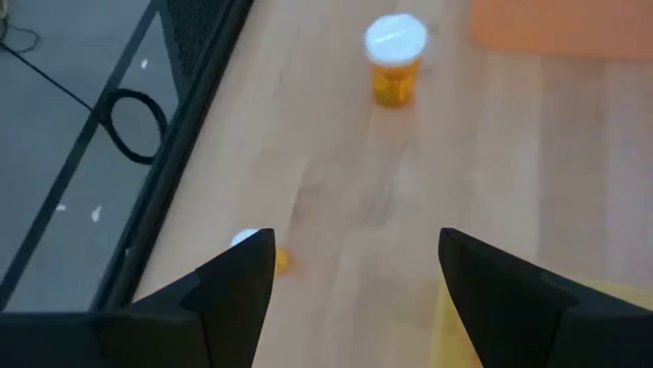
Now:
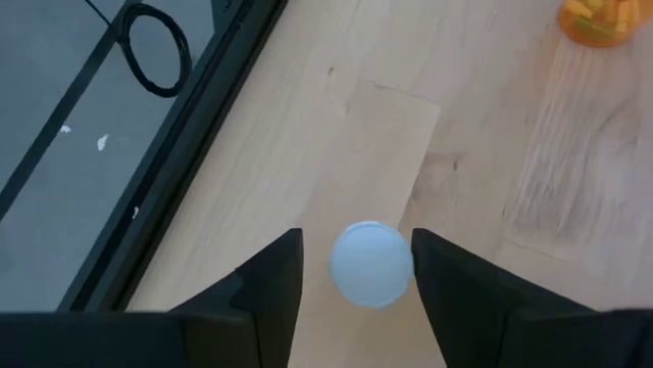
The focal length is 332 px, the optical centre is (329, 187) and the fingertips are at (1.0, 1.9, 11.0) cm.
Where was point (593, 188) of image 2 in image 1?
[394, 192]
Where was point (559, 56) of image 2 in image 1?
[374, 117]
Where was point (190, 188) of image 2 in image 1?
[161, 229]
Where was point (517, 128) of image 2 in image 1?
[352, 164]
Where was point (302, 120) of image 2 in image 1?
[224, 181]
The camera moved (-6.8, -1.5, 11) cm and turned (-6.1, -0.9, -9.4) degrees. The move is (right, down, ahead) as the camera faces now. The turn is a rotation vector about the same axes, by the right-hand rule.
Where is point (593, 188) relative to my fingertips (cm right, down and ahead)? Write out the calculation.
In image 1: (394, 192)
Lens distortion: small
Without the rotation = (394, 192) rotated by (6.1, 0.9, 9.4) degrees = (401, 168)
Parallax in x = 401 - 593 = -192 px
Pixels from centre = 401 - 329 = 72 px
Depth = (focal length * move right - pixels from centre * move ahead) / parallax = (332 * (-6.8) - 72 * 11) / (-192) = (-2257.6 - 792) / (-192) = -3049.6 / (-192) = 15.9 cm
Right of the camera: about 12.8 cm
Down from the camera: about 0.1 cm
From the fingertips = (right, down, depth) - fingertips = (12.8, 0.1, 15.9) - (1.0, 1.9, 11.0) = (11.8, -1.8, 4.9) cm
If I closed now, would that point be between the fingertips? no
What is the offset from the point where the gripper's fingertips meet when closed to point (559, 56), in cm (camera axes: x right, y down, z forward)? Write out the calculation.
In image 1: (374, 117)
Lens distortion: small
Without the rotation = (374, 117) rotated by (6.1, 0.9, 9.4) degrees = (395, 88)
Parallax in x = 395 - 559 = -164 px
Pixels from centre = 395 - 329 = 66 px
Depth = (focal length * move right - pixels from centre * move ahead) / parallax = (332 * (-6.8) - 66 * 11) / (-164) = (-2257.6 - 726) / (-164) = -2983.6 / (-164) = 18.2 cm
Right of the camera: about 12.8 cm
Down from the camera: about -7.3 cm
From the fingertips = (right, down, depth) - fingertips = (12.8, -7.3, 18.2) - (1.0, 1.9, 11.0) = (11.8, -9.2, 7.2) cm
If I closed now, would that point be between the fingertips? no
